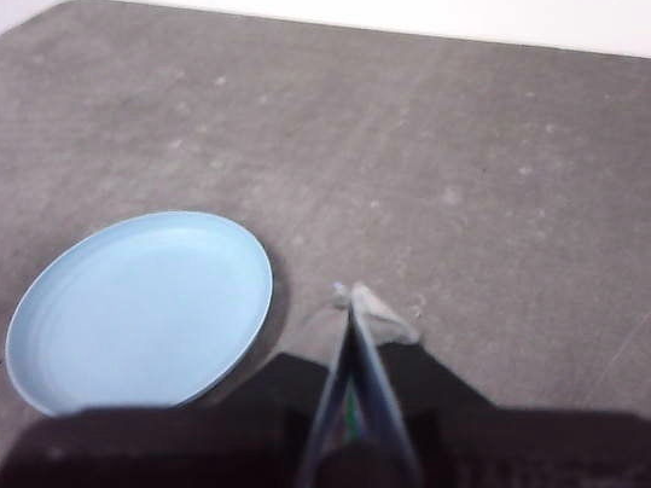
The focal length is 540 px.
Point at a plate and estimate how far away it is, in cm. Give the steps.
Position in the image: (144, 313)
Edge pixels: (11, 321), (269, 300)
Size in pixels = √((269 − 11)² + (321 − 300)²) = 259 px
Physical size ≈ 19.2 cm
Depth = focal length × physical size / size in pixels = 540 × 19.2 / 259 = 40.0 cm
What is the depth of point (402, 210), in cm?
52.3
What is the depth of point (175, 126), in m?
0.653
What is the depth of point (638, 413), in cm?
36.4
